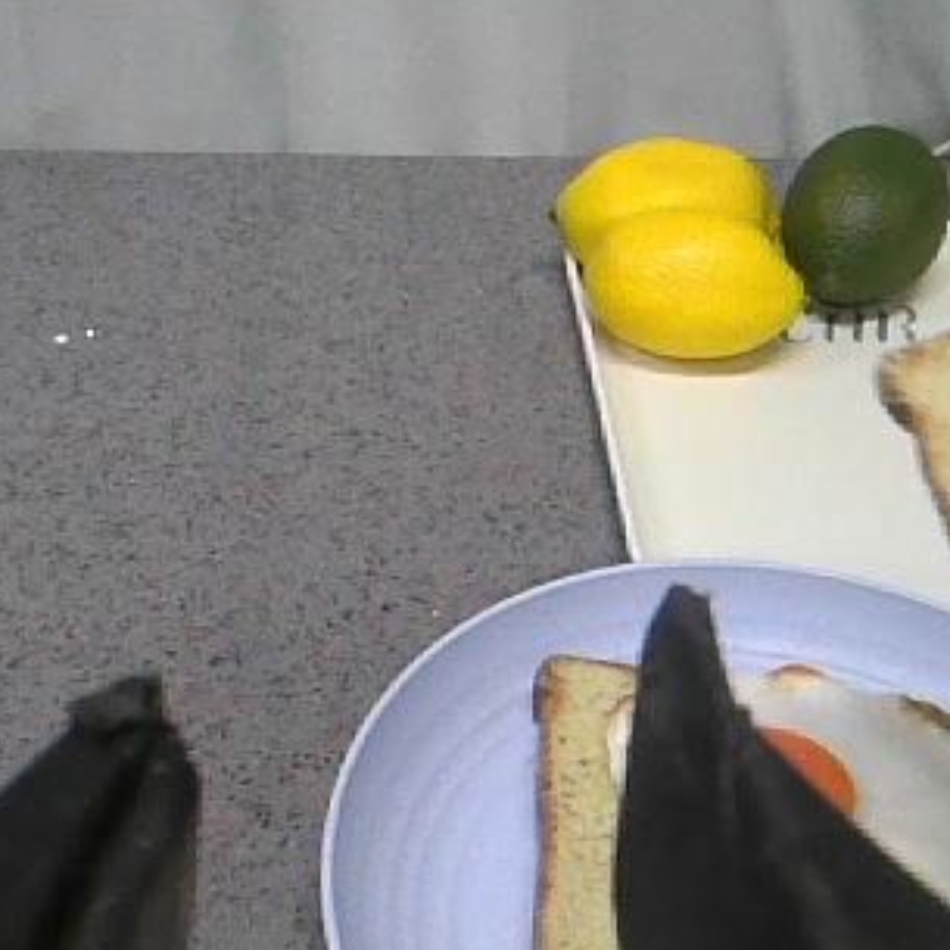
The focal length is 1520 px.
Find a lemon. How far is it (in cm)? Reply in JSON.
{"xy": [686, 281], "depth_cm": 57.1}
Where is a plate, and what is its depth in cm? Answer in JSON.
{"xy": [428, 839], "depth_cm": 39.1}
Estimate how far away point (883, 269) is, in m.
0.612
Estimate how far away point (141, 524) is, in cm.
51.2
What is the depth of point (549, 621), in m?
0.438
